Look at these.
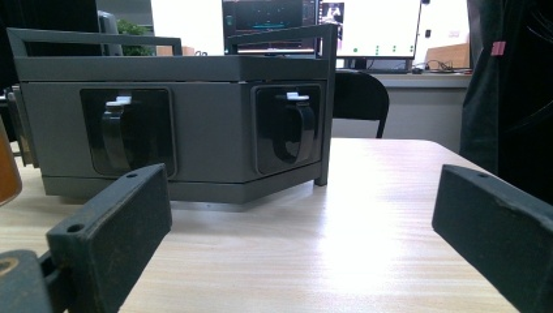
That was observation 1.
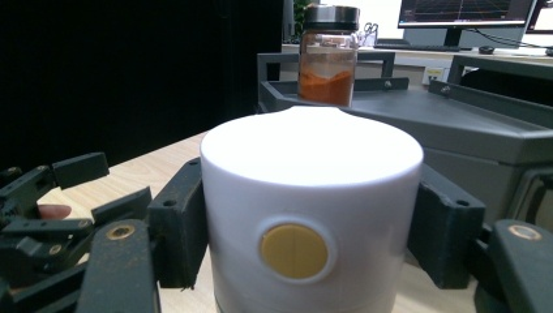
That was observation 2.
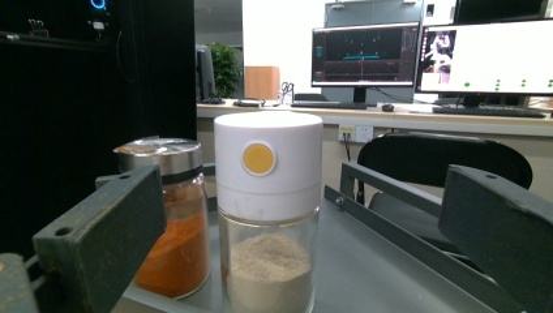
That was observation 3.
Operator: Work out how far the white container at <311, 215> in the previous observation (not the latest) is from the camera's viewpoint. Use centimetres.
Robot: 6.3cm from the camera.
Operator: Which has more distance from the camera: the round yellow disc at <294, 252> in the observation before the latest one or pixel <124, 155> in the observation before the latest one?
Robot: Farther: pixel <124, 155> in the observation before the latest one
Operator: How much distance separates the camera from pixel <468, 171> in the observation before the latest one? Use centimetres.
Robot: Roughly 24.3cm from the viewpoint.
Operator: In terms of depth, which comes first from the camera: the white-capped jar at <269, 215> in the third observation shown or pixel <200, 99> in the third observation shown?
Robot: I'd say the white-capped jar at <269, 215> in the third observation shown.
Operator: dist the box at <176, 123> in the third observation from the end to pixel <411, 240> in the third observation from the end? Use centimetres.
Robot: It comes to 24.2cm.
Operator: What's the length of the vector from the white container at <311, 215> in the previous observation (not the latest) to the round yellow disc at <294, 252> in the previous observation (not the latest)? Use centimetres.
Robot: approx 1.1cm
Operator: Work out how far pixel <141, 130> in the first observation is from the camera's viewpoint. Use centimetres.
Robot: 26.7cm.
